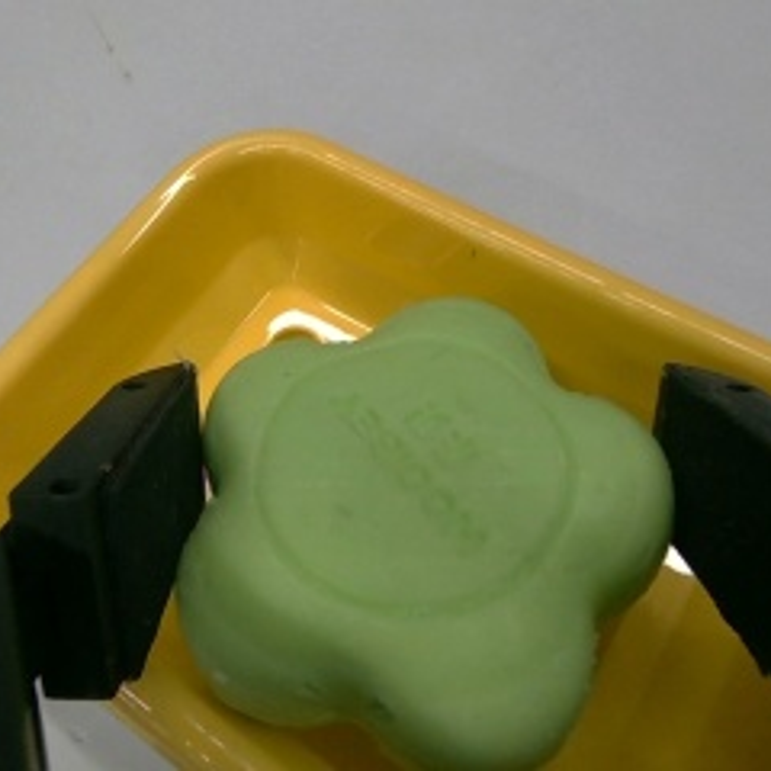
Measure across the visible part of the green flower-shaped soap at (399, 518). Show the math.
True size ≈ 5.0 cm
Opposite edges: (209, 463), (643, 590)
Apparent size = sqrt((643 - 209)^2 + (590 - 463)^2) = 452 px
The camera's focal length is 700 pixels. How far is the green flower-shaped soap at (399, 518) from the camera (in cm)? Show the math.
Depth = focal length * true size / apparent size = 700 * 5.0 / 452 = 7.7 cm
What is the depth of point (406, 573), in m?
0.082
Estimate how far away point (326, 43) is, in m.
0.195
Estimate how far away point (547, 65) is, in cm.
18.4
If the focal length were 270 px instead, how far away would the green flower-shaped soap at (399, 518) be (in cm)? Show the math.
Depth = focal length * true size / apparent size = 270 * 5.0 / 452 = 3.0 cm
